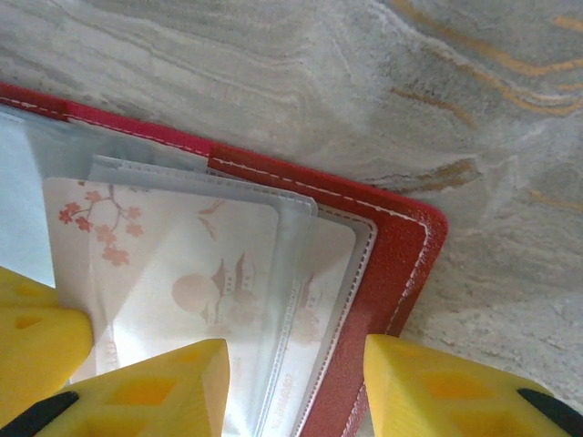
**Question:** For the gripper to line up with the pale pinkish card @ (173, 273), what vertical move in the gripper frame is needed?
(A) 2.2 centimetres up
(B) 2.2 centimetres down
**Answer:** A

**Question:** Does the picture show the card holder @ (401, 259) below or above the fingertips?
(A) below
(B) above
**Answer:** B

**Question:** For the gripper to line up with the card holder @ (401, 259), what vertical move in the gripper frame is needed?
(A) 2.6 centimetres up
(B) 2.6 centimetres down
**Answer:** A

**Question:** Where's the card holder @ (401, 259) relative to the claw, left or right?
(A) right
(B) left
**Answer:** A

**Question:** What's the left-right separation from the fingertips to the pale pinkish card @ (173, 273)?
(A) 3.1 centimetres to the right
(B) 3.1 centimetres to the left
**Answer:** B

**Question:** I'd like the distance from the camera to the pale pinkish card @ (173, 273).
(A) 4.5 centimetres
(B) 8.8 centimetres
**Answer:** B

